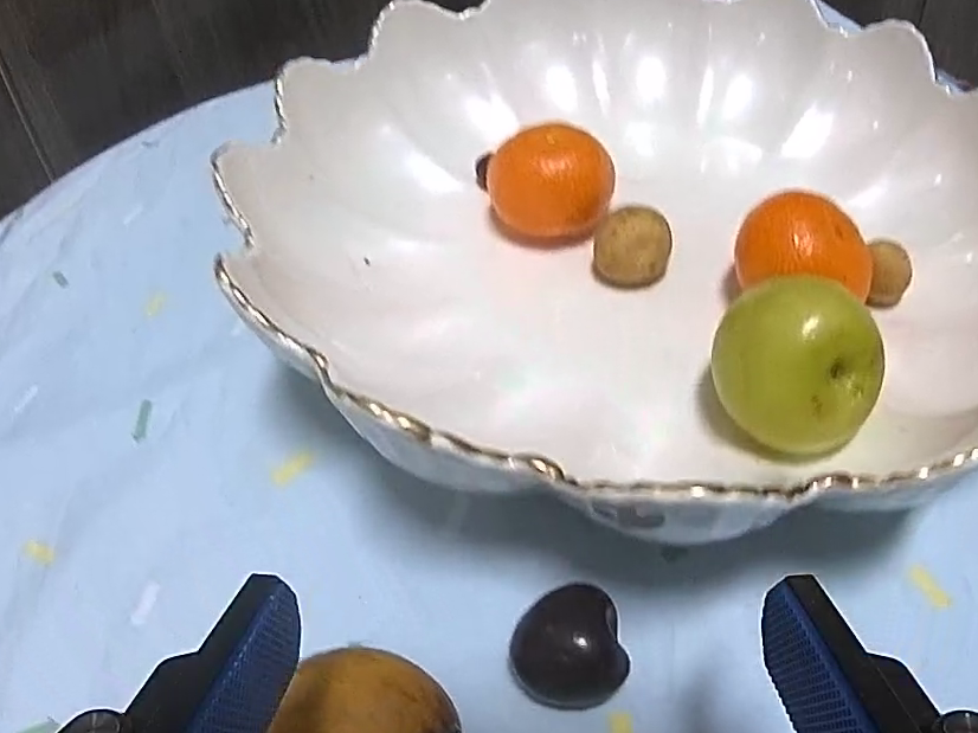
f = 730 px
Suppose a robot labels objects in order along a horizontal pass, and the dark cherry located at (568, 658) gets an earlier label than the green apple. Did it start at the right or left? Left.
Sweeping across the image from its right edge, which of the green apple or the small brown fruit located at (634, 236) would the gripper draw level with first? The green apple.
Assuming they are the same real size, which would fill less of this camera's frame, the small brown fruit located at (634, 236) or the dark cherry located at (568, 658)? The small brown fruit.
